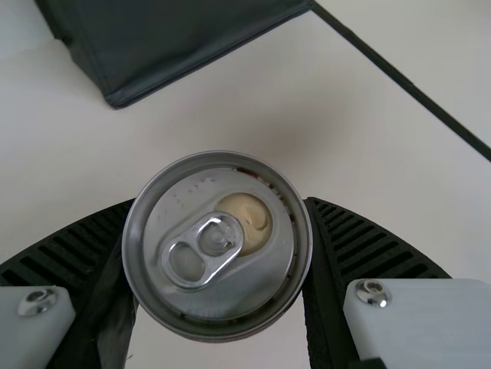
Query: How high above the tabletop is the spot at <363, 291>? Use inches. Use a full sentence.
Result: The spot at <363, 291> is 7.4 in above the tabletop.
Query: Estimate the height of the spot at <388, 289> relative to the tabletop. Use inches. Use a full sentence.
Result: Measured up from the tabletop, the spot at <388, 289> is at 7.4 in.
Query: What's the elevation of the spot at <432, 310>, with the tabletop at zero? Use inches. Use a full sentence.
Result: Relative to the tabletop, the height of the spot at <432, 310> is 7.6 in.
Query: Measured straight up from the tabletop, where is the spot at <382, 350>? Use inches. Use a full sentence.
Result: The spot at <382, 350> is 7.7 in above the tabletop.
